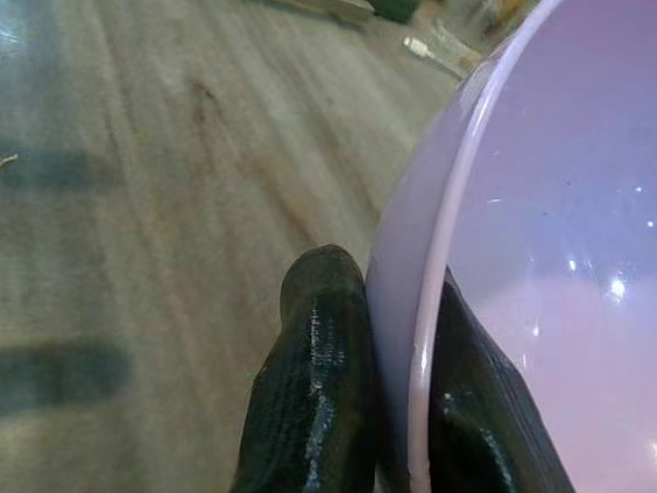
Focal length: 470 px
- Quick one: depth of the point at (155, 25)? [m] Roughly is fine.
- Estimated at 0.22 m.
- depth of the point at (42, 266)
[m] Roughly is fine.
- It's about 0.14 m away.
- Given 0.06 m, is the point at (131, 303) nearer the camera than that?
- No.
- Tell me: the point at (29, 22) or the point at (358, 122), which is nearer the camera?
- I'd say the point at (29, 22).
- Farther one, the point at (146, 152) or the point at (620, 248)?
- The more distant is the point at (146, 152).
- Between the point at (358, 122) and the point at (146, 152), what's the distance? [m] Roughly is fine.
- 0.12 m
